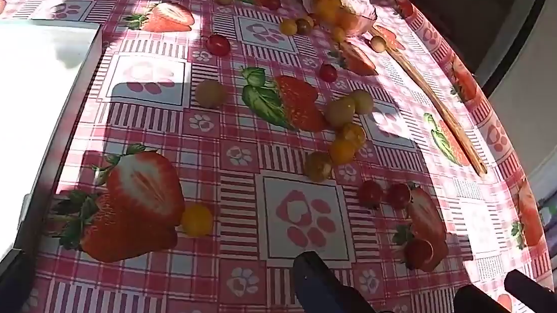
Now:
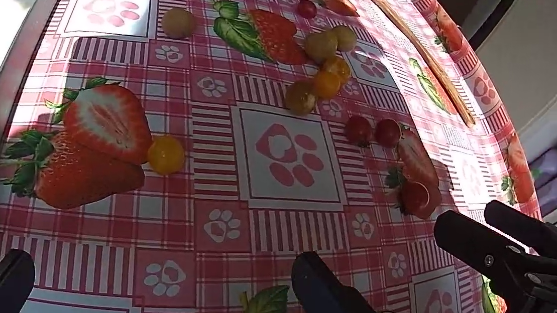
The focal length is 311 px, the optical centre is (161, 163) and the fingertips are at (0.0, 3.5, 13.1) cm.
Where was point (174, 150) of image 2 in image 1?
[204, 215]
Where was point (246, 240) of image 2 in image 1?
[262, 294]
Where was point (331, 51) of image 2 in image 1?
[349, 117]
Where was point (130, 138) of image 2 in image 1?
[166, 204]
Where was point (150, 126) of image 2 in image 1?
[183, 192]
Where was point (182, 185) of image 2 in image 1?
[209, 246]
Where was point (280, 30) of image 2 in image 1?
[302, 97]
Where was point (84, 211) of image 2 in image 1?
[123, 266]
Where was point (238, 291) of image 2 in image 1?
out of view
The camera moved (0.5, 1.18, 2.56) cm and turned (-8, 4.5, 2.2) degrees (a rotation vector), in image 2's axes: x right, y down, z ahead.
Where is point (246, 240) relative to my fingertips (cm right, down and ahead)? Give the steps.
In image 1: (262, 294)
Lens distortion: too large to triangulate
Estimated depth ≈ 15.3 cm
Right of the camera ≈ 4.4 cm
Down from the camera ≈ 4.0 cm
From the fingertips = (right, down, depth) - fingertips = (4.4, 4.0, 15.3) - (0.0, 3.5, 13.1) = (4.4, 0.5, 2.2) cm
If I closed now, would that point be between the fingertips? no
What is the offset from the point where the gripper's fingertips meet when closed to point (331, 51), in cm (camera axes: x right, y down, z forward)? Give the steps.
In image 1: (349, 117)
Lens distortion: too large to triangulate
Estimated depth ≈ 21.4 cm
Right of the camera ≈ 13.8 cm
Down from the camera ≈ -9.2 cm
From the fingertips = (right, down, depth) - fingertips = (13.8, -9.2, 21.4) - (0.0, 3.5, 13.1) = (13.8, -12.7, 8.3) cm
If I closed now, would that point be between the fingertips? no
